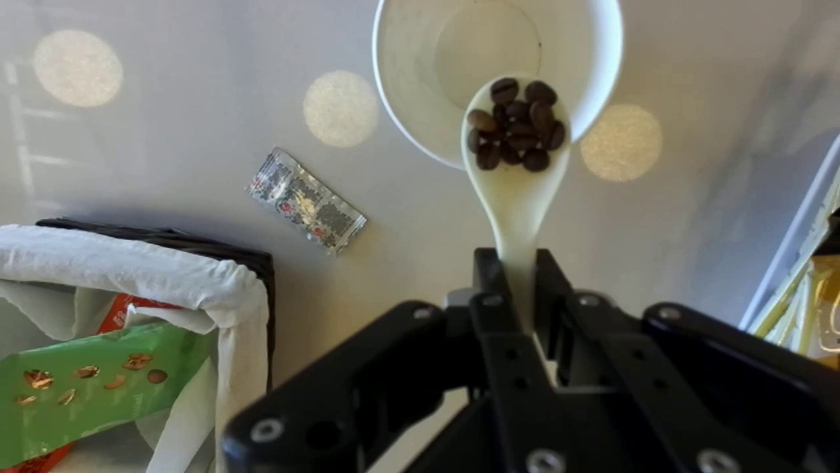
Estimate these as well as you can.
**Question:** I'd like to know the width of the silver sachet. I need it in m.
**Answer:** 0.033 m

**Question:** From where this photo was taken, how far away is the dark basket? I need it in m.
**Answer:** 0.309 m

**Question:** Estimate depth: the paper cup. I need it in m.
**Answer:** 0.271 m

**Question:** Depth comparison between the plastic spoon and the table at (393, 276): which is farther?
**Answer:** the table

